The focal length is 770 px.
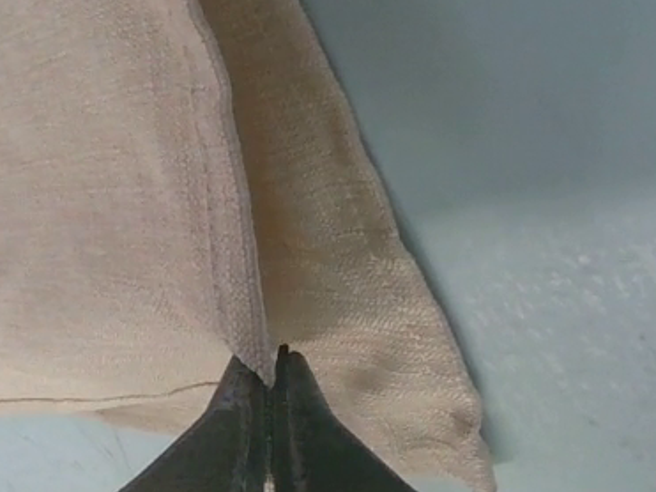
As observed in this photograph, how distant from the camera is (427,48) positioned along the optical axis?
0.402ft

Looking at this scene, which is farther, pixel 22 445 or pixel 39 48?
pixel 22 445

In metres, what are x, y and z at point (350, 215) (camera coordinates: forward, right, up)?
(0.147, 0.004, 0.006)

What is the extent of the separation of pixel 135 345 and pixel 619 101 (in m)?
0.149

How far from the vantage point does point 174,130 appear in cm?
15.5

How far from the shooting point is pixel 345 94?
0.136 meters

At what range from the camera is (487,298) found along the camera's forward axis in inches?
5.74

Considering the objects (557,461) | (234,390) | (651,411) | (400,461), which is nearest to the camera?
(234,390)

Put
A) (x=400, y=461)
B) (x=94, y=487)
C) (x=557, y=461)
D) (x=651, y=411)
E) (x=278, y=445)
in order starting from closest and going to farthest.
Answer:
(x=278, y=445) < (x=651, y=411) < (x=557, y=461) < (x=400, y=461) < (x=94, y=487)

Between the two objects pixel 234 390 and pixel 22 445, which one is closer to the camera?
pixel 234 390

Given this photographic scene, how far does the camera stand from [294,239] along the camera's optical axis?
15.5 centimetres

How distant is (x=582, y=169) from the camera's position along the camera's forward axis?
0.121 metres

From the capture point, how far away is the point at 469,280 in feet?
0.479

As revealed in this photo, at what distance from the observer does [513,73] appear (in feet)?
0.385

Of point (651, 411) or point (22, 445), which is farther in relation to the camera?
point (22, 445)

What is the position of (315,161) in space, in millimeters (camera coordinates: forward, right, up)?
(144, -3, 16)

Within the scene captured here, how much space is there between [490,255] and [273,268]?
4.5cm

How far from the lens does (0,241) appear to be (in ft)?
0.727

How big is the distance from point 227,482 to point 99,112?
0.351 feet

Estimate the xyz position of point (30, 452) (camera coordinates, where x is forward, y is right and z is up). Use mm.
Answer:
(353, -143, -99)

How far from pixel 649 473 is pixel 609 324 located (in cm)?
3.7

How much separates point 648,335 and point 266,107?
78 millimetres
